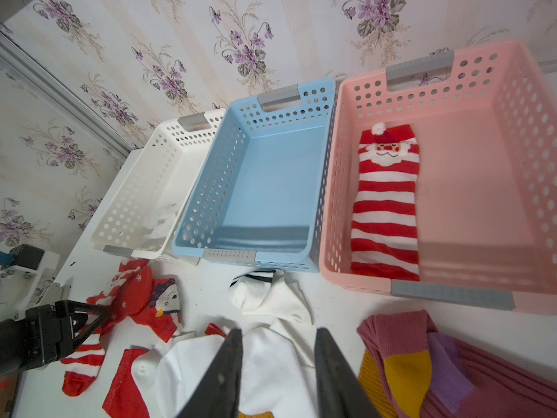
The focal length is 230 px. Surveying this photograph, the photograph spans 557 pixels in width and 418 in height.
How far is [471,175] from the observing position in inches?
11.91

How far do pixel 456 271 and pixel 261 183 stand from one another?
307 millimetres

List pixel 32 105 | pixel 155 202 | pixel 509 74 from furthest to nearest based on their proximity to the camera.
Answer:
pixel 32 105, pixel 155 202, pixel 509 74

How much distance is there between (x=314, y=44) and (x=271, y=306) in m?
0.412

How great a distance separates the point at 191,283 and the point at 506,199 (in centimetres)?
44.6

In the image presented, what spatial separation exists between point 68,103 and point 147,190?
14.14 inches

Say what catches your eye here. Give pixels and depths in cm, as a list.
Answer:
- matching striped sock [384, 202]: 31.4 cm
- blue basket [213, 188]: 40.9 cm
- pink basket [534, 181]: 25.0 cm
- white socks [263, 361]: 27.8 cm

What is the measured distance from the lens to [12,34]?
506mm

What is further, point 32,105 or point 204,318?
point 32,105

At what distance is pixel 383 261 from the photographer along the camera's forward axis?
10.85 inches

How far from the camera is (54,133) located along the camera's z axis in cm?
61.5

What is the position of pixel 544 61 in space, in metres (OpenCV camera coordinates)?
(0.409, -0.211, 0.366)

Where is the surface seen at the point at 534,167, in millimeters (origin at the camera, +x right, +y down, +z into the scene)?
(270, -41, 251)

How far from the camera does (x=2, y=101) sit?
529 millimetres

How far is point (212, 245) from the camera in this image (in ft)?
1.310

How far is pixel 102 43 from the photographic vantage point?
491 millimetres

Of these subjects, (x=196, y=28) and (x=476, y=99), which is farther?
(x=196, y=28)

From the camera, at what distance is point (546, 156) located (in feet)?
0.771
